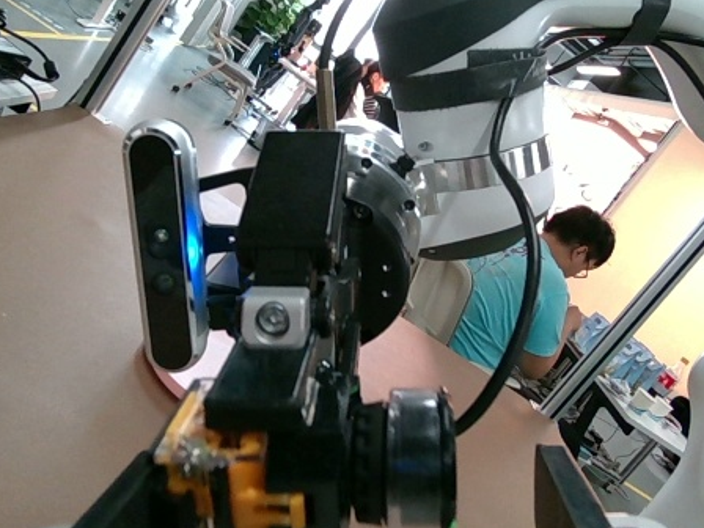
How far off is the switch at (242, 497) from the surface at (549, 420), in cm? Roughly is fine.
140 centimetres.

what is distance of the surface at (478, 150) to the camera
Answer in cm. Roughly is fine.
37 centimetres.

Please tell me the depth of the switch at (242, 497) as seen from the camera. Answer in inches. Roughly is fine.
6 inches.

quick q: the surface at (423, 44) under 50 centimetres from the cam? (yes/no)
Yes.

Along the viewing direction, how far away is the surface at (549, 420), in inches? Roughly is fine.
56 inches.

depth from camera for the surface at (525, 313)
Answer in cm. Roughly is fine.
31 centimetres.

